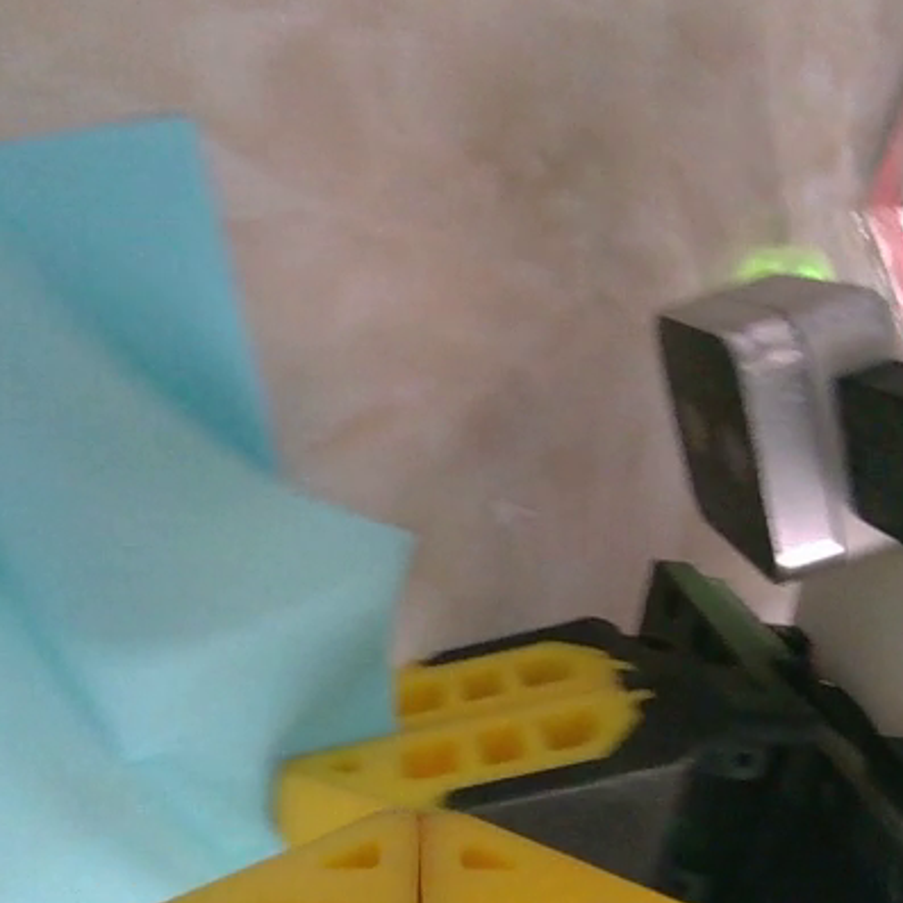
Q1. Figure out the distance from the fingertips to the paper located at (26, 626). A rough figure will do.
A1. ~7 cm

